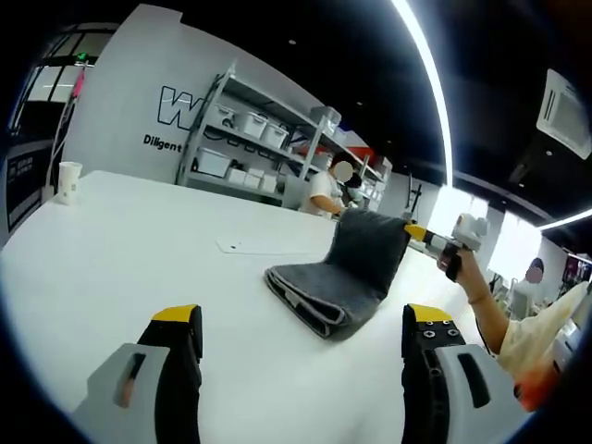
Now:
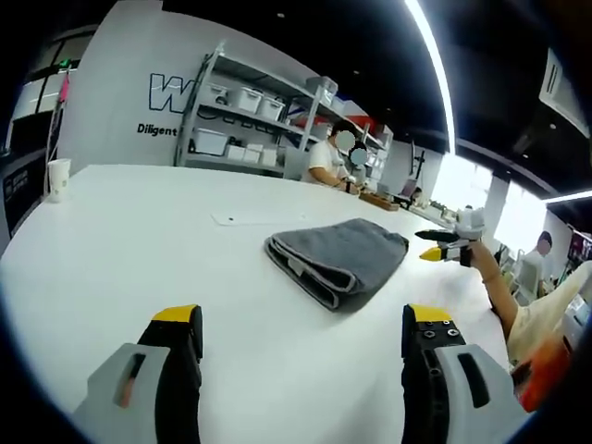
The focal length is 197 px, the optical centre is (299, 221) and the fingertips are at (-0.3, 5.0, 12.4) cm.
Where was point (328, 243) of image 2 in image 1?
[323, 278]
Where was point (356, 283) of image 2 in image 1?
[345, 317]
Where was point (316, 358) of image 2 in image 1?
[309, 379]
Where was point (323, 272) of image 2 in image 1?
[316, 305]
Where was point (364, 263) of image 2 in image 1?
[355, 298]
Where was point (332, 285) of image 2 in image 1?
[324, 317]
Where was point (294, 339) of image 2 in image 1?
[290, 361]
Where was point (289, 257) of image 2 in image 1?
[287, 290]
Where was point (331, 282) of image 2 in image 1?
[323, 315]
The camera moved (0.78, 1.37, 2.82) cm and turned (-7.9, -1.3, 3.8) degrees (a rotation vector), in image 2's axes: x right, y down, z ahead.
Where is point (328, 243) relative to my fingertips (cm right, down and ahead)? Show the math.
Match in image 1: (323, 278)
Lens distortion: small
Without the rotation = (323, 278) rotated by (7.9, 1.3, -3.8) degrees = (330, 248)
Disparity in y = 248 − 243 = 5 px, too small to triangulate
Estimated depth ≈ 31.2 cm
Right of the camera = (x − centre x) × depth ÷ focal length = (328 − 299) × 31.2 ÷ 197 = 4.6 cm
Down from the camera = (y − centre y) × depth ÷ focal length = (243 − 221) × 31.2 ÷ 197 = 3.5 cm
From the fingertips = (right, down, depth) − fingertips = (4.6, 3.5, 31.2) − (-0.3, 5.0, 12.4) = (4.9, -1.5, 18.8) cm
Between the fingers? no
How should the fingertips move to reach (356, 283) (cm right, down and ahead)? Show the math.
Match in image 1: (345, 317)
Lens distortion: small
Without the rotation = (345, 317) rotated by (7.9, 1.3, -3.8) degrees = (352, 283)
Disparity in x = 352 − 356 = -4 px, too small to triangulate
Estimated depth ≈ 21.2 cm
Right of the camera ≈ 6.6 cm
Down from the camera ≈ 7.1 cm
From the fingertips = (right, down, depth) − fingertips = (6.6, 7.1, 21.2) − (-0.3, 5.0, 12.4) = (6.9, 2.1, 8.8) cm
Between the fingers? no
